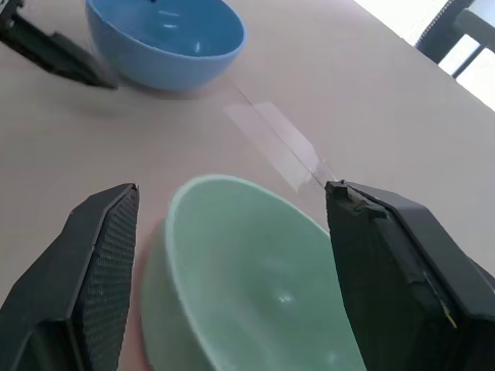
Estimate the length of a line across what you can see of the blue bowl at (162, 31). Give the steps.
Real span ≈ 11.8 cm
Endpoints: (85, 1), (233, 60)
Span in pixels = √((233 − 85)² + (60 − 1)²) = 159 px
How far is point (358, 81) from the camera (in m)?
0.525
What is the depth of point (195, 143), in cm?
31.7
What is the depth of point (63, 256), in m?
0.068
